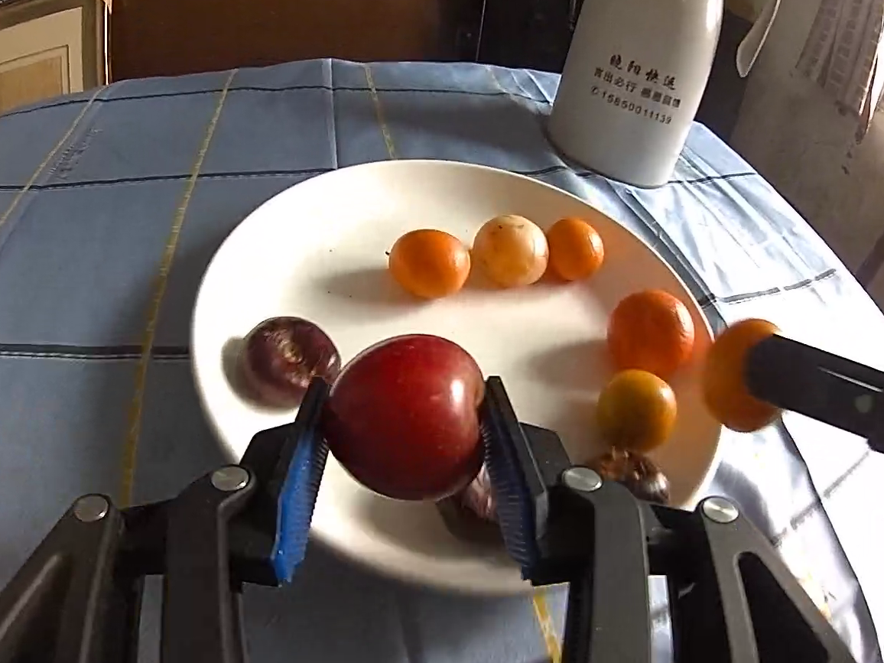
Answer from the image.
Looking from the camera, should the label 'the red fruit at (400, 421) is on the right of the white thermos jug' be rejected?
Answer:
Yes.
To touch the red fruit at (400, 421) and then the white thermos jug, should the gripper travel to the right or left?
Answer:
Right.
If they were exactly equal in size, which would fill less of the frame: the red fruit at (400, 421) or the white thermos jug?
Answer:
The white thermos jug.
